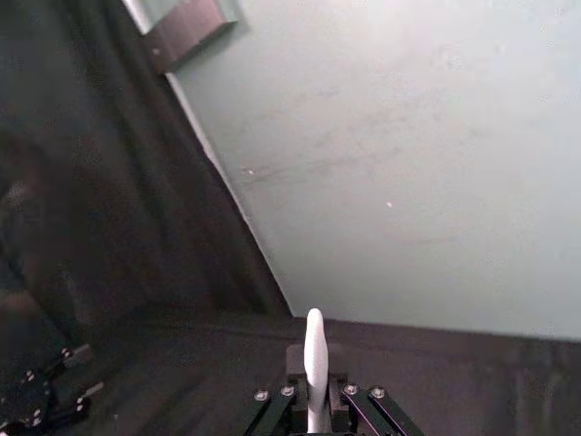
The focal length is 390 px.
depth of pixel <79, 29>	84.8 centimeters
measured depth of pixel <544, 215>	61.6 centimeters
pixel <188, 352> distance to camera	63.2 centimeters
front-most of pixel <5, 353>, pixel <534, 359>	Pixel <534, 359>
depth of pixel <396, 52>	62.0 centimeters
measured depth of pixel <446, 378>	37.7 centimeters
